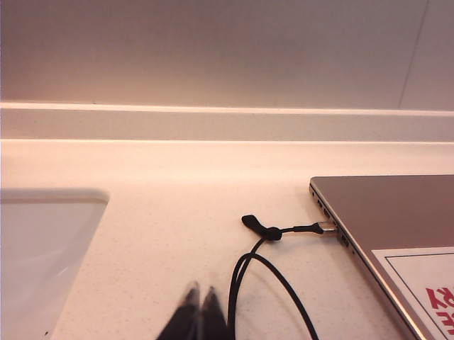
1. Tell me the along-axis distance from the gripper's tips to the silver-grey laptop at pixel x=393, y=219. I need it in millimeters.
About 182 millimeters along the axis.
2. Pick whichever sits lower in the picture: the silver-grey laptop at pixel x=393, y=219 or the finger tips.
The finger tips are lower in the picture.
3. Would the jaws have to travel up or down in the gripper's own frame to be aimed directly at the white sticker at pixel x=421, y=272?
Move the gripper down.
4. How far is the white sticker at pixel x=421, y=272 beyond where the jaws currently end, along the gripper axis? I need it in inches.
Around 4.4 inches forward.
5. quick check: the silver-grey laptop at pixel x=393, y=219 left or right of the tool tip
Easy: right.
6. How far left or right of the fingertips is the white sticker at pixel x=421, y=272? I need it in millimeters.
150 millimeters right.
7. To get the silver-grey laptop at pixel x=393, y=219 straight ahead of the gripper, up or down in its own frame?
It's down.
